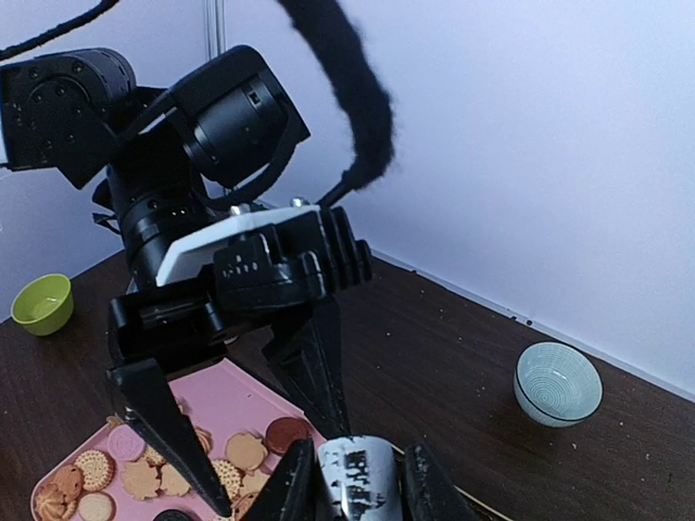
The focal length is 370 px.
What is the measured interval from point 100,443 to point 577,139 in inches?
25.94

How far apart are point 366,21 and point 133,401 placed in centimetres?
54.2

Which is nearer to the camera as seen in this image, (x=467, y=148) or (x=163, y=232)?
(x=163, y=232)

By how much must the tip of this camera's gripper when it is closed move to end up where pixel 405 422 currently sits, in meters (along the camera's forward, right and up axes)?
(0.280, 0.056, -0.126)

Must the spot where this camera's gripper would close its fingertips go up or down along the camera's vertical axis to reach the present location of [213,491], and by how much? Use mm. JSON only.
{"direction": "down", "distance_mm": 43}

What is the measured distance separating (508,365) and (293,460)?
429 mm

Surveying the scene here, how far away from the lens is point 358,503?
67 millimetres

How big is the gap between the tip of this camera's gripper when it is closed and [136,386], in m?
0.086

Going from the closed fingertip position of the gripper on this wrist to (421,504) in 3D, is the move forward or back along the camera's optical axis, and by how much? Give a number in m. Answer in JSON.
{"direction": "back", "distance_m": 0.029}

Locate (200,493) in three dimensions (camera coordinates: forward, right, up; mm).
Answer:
(128, -66, -103)

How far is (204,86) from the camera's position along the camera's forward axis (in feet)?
0.527

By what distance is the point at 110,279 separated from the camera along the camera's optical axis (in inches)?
21.21

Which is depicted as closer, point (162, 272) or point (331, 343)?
point (162, 272)

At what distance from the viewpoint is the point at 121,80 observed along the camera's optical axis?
0.156m

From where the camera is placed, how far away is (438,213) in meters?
0.549

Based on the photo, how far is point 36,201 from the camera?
18.45 inches

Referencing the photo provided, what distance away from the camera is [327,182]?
658mm

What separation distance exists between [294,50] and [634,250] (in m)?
0.608

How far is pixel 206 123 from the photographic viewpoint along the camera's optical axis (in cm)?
16.8

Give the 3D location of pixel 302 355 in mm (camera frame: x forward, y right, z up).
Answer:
(193, -27, -53)

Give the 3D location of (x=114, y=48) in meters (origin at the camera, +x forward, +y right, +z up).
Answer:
(0.485, -0.422, 0.370)

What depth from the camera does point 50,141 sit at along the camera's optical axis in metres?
0.131

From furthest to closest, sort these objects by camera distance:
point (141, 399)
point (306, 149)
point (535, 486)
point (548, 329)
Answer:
point (306, 149), point (548, 329), point (535, 486), point (141, 399)

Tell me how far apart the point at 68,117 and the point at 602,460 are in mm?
550

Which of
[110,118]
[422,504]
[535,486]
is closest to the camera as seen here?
[422,504]

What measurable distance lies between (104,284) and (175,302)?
51.1 centimetres
